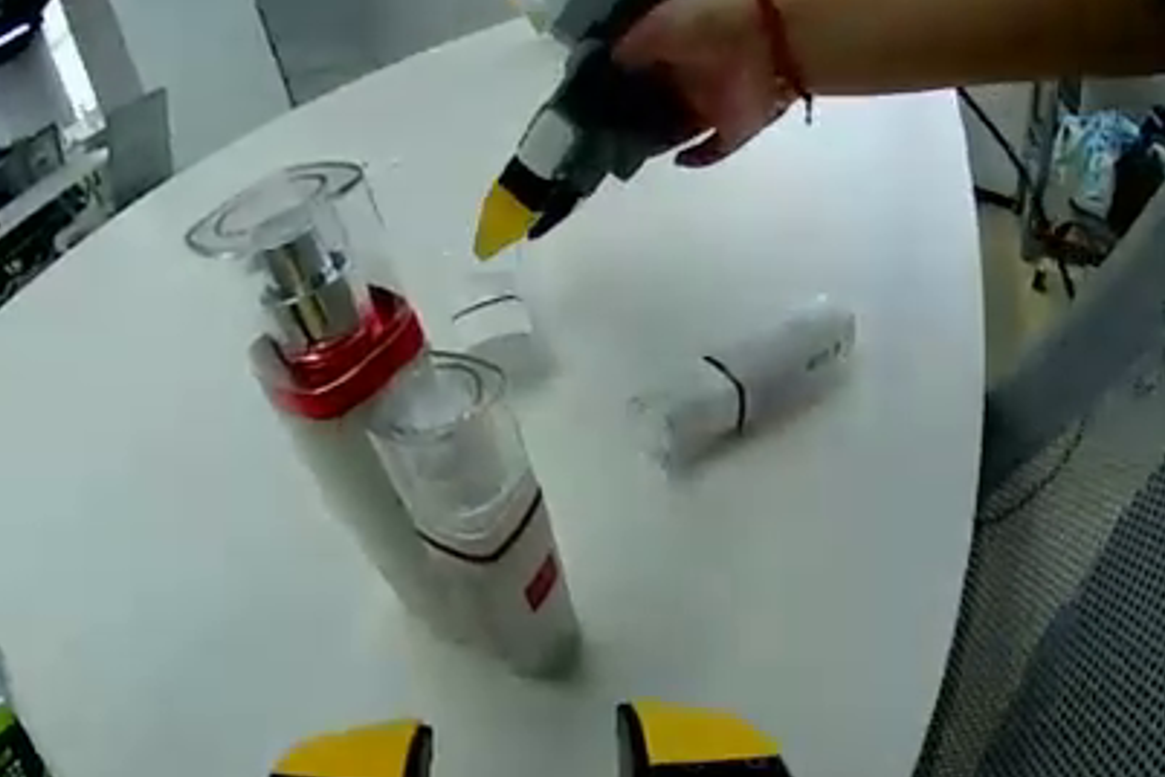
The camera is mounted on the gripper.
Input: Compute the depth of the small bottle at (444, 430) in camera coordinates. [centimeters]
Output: roughly 12.7 cm
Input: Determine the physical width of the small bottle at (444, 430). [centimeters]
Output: roughly 3.2 cm
